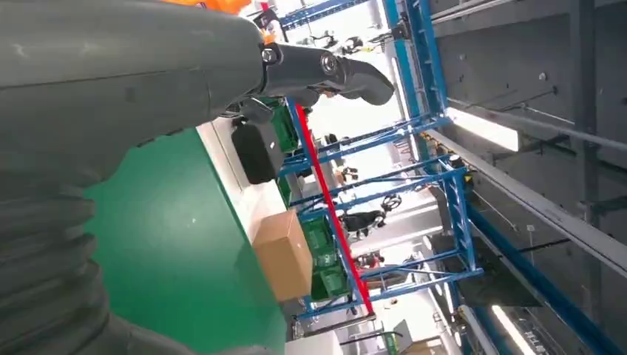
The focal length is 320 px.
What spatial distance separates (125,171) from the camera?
50.9cm
